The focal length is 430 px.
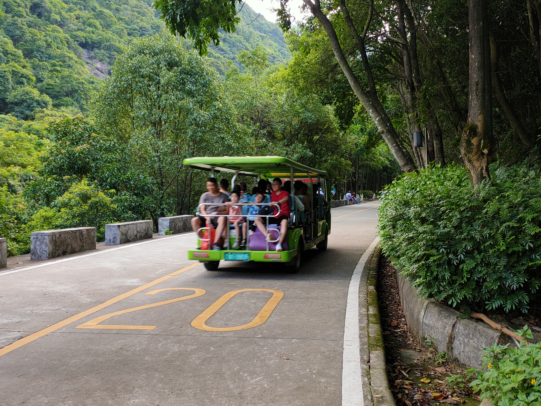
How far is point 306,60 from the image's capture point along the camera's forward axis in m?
16.1

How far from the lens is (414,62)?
10.5 metres

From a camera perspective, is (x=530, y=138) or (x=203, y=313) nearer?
(x=203, y=313)

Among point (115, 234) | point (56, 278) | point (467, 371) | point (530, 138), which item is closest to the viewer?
point (467, 371)

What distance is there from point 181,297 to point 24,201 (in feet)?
46.5

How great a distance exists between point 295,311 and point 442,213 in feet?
7.50

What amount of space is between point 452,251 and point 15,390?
4156 mm

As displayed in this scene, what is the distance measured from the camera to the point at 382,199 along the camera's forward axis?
858 centimetres

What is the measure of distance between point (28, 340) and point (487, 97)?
6.32 meters

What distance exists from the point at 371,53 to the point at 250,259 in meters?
9.81

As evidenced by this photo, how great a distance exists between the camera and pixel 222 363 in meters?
3.99

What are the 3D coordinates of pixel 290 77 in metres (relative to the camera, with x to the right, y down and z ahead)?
(0.85, -5.22, 17.83)

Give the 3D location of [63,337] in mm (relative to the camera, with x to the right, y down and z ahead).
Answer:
(-2209, 1443, 4774)

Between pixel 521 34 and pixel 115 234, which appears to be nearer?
pixel 521 34

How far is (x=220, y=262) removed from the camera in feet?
31.5

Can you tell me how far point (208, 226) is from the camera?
808 cm

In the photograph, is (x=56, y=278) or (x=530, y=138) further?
(x=530, y=138)

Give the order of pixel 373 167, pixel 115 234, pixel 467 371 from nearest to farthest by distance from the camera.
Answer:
pixel 467 371
pixel 115 234
pixel 373 167

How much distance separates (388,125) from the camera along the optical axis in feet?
31.1

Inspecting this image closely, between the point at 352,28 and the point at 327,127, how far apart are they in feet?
77.1

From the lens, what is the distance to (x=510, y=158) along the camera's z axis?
11.1m

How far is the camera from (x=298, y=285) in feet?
23.9

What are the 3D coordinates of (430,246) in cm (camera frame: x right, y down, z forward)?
(178, 49, 464)
